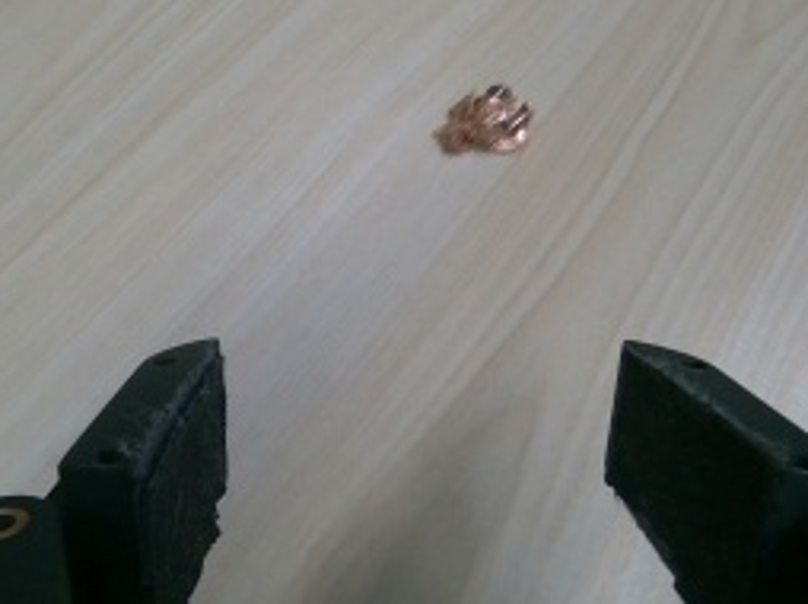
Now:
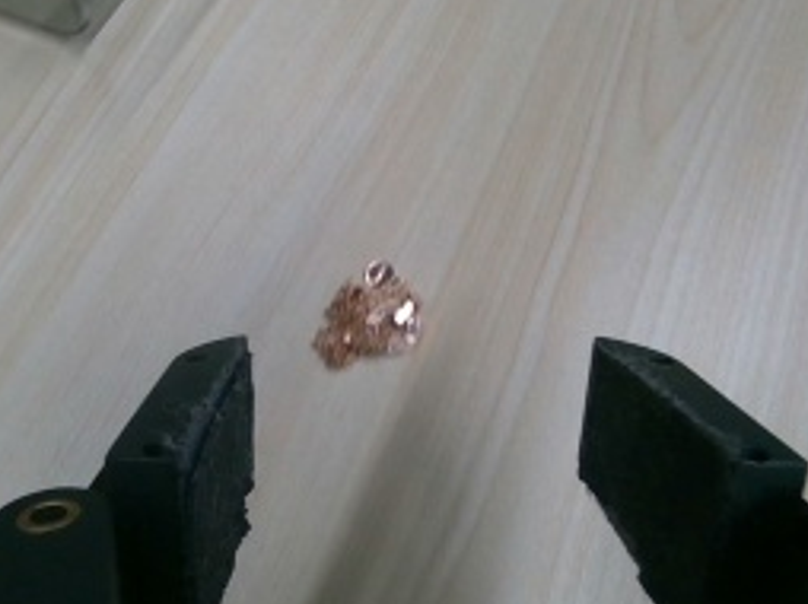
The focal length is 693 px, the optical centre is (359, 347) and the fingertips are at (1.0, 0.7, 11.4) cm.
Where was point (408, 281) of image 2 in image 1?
[523, 101]
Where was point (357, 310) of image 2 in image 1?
[476, 113]
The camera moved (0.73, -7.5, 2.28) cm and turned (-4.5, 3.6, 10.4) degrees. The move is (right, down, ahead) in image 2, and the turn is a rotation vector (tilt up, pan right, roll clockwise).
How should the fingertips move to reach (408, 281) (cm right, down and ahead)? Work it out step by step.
In image 1: (523, 101)
Lens distortion: small
With the camera's turn undone = (523, 101) rotated by (4.5, -3.6, -10.4) degrees = (430, 19)
Shift in y = 19 − 281 = -262 px
Pixels from centre = 19 − 347 = -328 px
Depth = (focal length × move down − pixels from centre × move ahead) ÷ shift = (693 × (-7.5) − (-328) × 2.28) ÷ (-262) = (-5197.5 − (-747.84)) ÷ (-262) = -4449.66 ÷ (-262) = 17.0 cm
Right of the camera = (x − centre x) × depth ÷ focal length = (408 − 359) × 17.0 ÷ 693 = 1.2 cm
Down from the camera = (y − centre y) × depth ÷ focal length = (281 − 347) × 17.0 ÷ 693 = -1.6 cm
Offset = (right, down, depth) − fingertips = (1.2, -1.6, 17.0) − (1.0, 0.7, 11.4) = (0.2, -2.3, 5.6) cm
Would closing now pinch that exact spot? no
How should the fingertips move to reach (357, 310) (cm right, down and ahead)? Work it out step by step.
In image 1: (476, 113)
Lens distortion: small
With the camera's turn undone = (476, 113) rotated by (4.5, -3.6, -10.4) degrees = (385, 39)
Shift in y = 39 − 310 = -271 px
Pixels from centre = 39 − 347 = -308 px
Depth = (focal length × move down − pixels from centre × move ahead) ÷ shift = (693 × (-7.5) − (-308) × 2.28) ÷ (-271) = (-5197.5 − (-702.24)) ÷ (-271) = -4495.26 ÷ (-271) = 16.6 cm
Right of the camera = (x − centre x) × depth ÷ focal length = (357 − 359) × 16.6 ÷ 693 = 0.0 cm
Down from the camera = (y − centre y) × depth ÷ focal length = (310 − 347) × 16.6 ÷ 693 = -0.9 cm
Offset = (right, down, depth) − fingertips = (0.0, -0.9, 16.6) − (1.0, 0.7, 11.4) = (-1.0, -1.6, 5.2) cm
Would closing now pinch that exact spot? no
